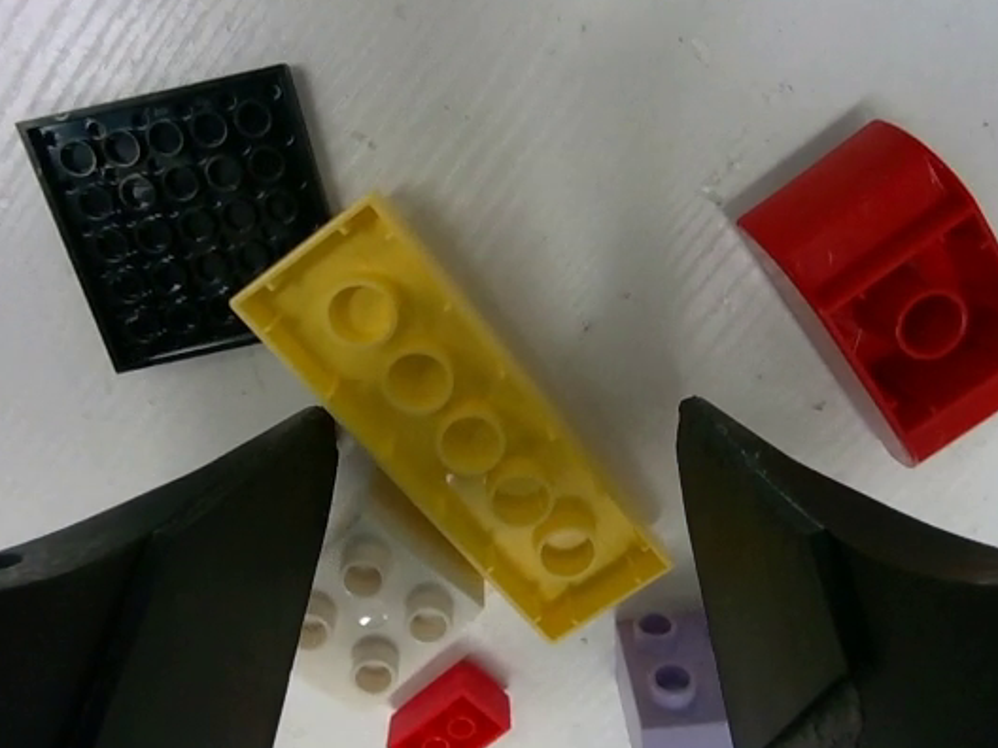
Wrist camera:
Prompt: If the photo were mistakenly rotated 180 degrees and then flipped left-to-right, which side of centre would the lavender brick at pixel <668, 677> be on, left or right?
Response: right

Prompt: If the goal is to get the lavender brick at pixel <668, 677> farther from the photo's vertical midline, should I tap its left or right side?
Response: left

